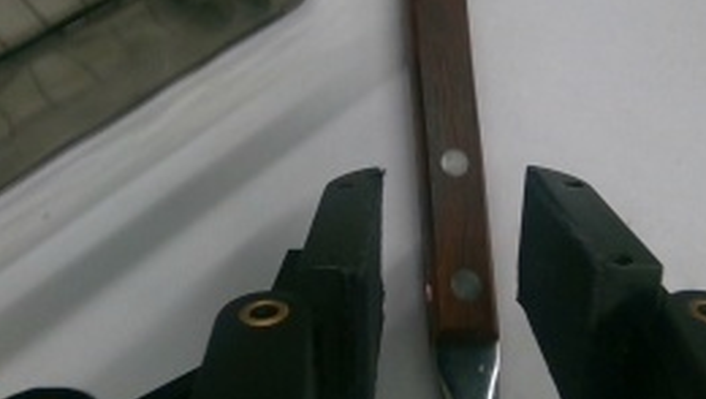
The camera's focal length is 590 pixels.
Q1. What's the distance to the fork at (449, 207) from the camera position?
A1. The camera is 122 mm from the fork at (449, 207).

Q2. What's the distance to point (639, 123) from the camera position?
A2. The camera is 144 mm from point (639, 123).

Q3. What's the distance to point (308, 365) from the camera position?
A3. The camera is 61 mm from point (308, 365).

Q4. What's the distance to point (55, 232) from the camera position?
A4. The camera is 127 mm from point (55, 232).

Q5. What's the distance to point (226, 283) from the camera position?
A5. The camera is 124 mm from point (226, 283).

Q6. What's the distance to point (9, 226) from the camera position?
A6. The camera is 127 mm from point (9, 226).

